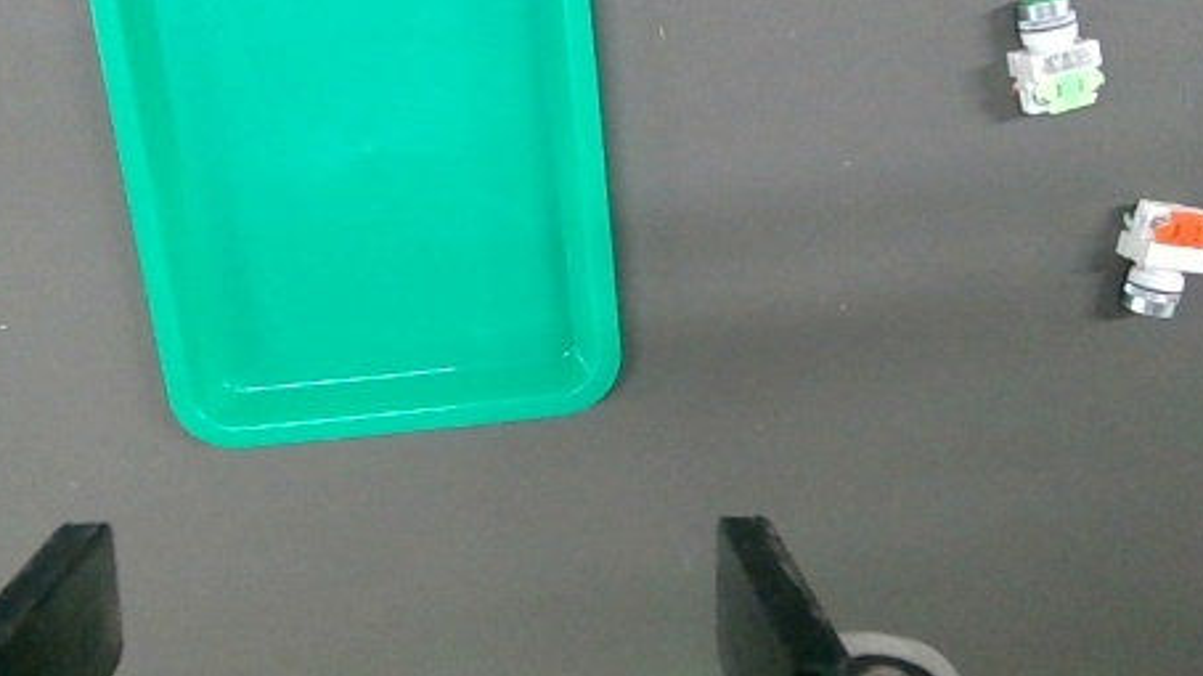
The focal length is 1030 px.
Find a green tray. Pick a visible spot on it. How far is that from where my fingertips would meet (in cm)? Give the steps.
Where the fingertips would meet: at (420, 588), depth ≈ 16.4 cm
Green tray: at (345, 30), depth ≈ 57.5 cm
Forward = object depth - fingertip depth = 57.5 - 16.4 = 41.1 cm
Right of the fingertips ≈ -6.8 cm
Down from the fingertips ≈ -15.7 cm
Distance = √(forward² + right² + down²) = √(41.1² + (-6.8)² + (-15.7)²) = 44.5 cm
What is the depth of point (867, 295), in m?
0.611
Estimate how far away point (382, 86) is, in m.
0.582
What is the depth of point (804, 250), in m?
0.605
